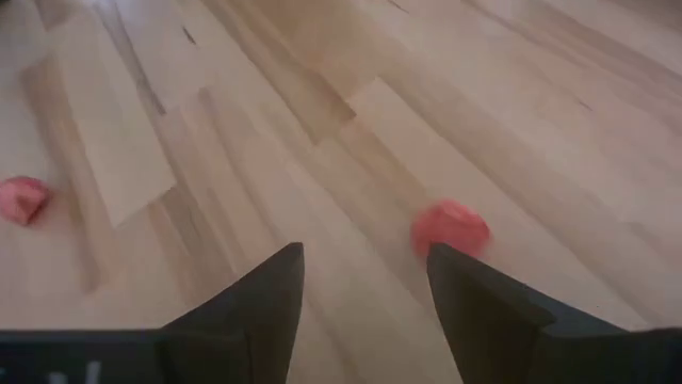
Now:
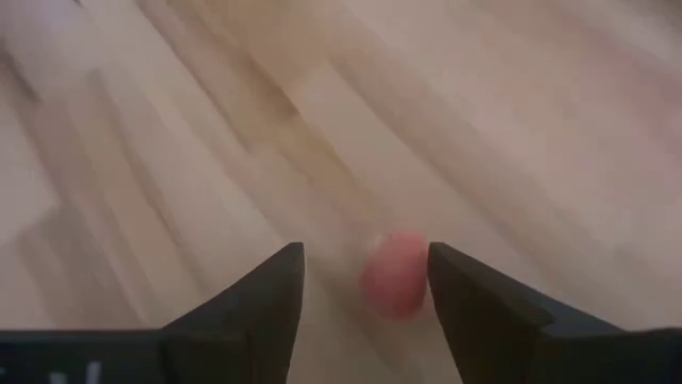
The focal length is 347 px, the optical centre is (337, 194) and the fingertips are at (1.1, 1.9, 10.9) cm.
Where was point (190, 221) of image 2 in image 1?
[272, 199]
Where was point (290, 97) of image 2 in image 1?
[349, 104]
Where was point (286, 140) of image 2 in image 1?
[346, 137]
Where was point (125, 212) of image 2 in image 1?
[224, 192]
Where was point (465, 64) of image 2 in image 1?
[494, 77]
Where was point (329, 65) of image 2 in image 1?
[381, 79]
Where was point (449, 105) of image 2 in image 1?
[481, 108]
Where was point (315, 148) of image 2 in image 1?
[370, 143]
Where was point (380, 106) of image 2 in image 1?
[423, 109]
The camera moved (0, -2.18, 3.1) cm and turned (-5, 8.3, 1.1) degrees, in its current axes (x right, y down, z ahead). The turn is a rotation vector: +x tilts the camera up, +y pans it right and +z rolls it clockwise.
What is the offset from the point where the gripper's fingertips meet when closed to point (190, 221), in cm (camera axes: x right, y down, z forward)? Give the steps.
Match in image 1: (272, 199)
Lens distortion: small
Corrected for the turn = (272, 199) rotated by (5, -8.3, -1.1) degrees = (218, 170)
Disparity in y = 170 − 221 = -51 px
Pixels from centre = 170 − 194 = -24 px
Depth = (focal length × move down − pixels from centre × move ahead) ÷ disparity = (347 × (-2.18) − (-24) × 3.1) ÷ (-51) = (-756.46 − (-74.4)) ÷ (-51) = -682.06 ÷ (-51) = 13.4 cm
Right of the camera = (x − centre x) × depth ÷ focal length = (190 − 337) × 13.4 ÷ 347 = -5.7 cm
Down from the camera = (y − centre y) × depth ÷ focal length = (221 − 194) × 13.4 ÷ 347 = 1.0 cm
From the fingertips = (right, down, depth) − fingertips = (-5.7, 1.0, 13.4) − (1.1, 1.9, 10.9) = (-6.8, -0.9, 2.5) cm
Between the fingers? no
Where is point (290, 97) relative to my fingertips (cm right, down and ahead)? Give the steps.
Match in image 1: (349, 104)
Lens distortion: small
Corrected for the turn = (349, 104) rotated by (5, -8.3, -1.1) degrees = (296, 70)
Disparity in y = 70 − 97 = -27 px
Pixels from centre = 70 − 194 = -124 px
Depth = (focal length × move down − pixels from centre × move ahead) ÷ disparity = (347 × (-2.18) − (-124) × 3.1) ÷ (-27) = (-756.46 − (-384.4)) ÷ (-27) = -372.06 ÷ (-27) = 13.8 cm
Right of the camera = (x − centre x) × depth ÷ focal length = (290 − 337) × 13.8 ÷ 347 = -1.9 cm
Down from the camera = (y − centre y) × depth ÷ focal length = (97 − 194) × 13.8 ÷ 347 = -3.9 cm
From the fingertips = (right, down, depth) − fingertips = (-1.9, -3.9, 13.8) − (1.1, 1.9, 10.9) = (-3.0, -5.8, 2.9) cm
Between the fingers? no
